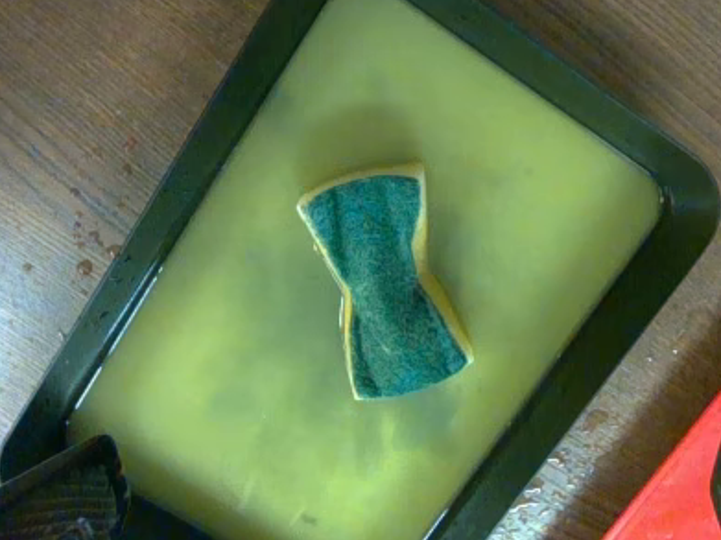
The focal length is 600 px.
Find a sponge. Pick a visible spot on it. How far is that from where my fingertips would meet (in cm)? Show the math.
Where the fingertips would meet: pixel (418, 465), depth ≈ 9.5 cm
Sponge: pixel (408, 347), depth ≈ 24.6 cm
Ahead = object depth - fingertip depth = 24.6 - 9.5 = 15.1 cm
Right of the fingertips ≈ -0.6 cm
Down from the fingertips ≈ 0.5 cm
Straight-line distance = √(ahead² + right² + down²) = √(15.1² + (-0.6)² + 0.5²) = 15.1 cm
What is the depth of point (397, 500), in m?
0.286
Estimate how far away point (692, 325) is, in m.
0.279
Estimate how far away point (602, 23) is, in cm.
25.9
